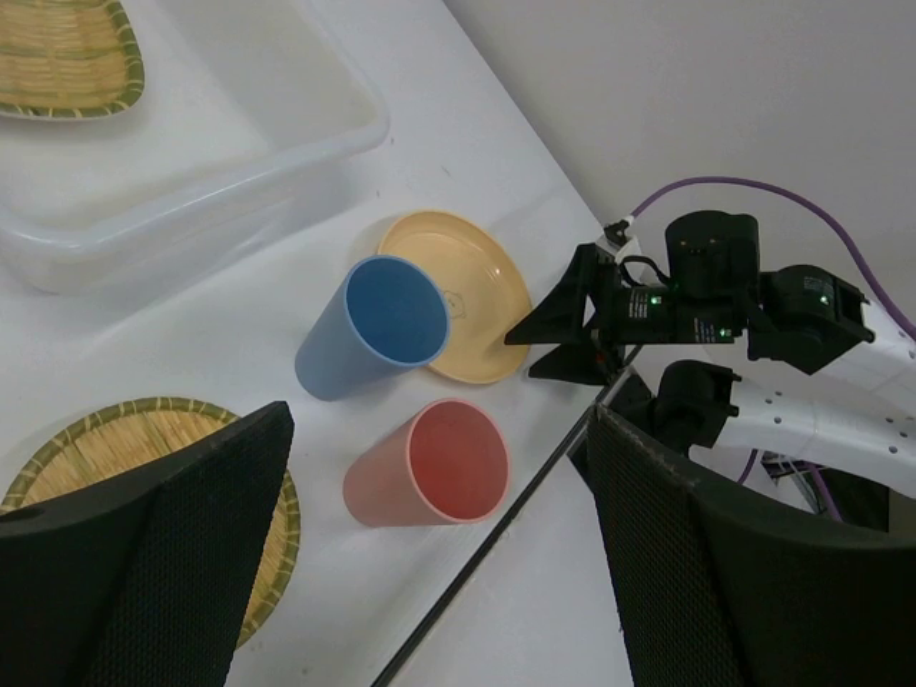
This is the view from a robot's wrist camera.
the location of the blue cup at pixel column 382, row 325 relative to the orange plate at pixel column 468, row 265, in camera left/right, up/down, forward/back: 3 in left, 3 in down and 7 in back
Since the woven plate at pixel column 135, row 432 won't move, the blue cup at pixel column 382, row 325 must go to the left in the image to meet it.
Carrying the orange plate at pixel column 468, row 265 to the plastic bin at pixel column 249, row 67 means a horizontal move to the left in the frame.
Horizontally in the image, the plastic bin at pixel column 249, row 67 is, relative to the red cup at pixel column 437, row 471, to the left.
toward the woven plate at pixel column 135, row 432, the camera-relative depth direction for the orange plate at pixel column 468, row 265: closer
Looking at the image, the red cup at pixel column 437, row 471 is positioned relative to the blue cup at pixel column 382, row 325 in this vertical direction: down.
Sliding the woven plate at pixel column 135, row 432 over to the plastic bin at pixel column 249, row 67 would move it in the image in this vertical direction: up.
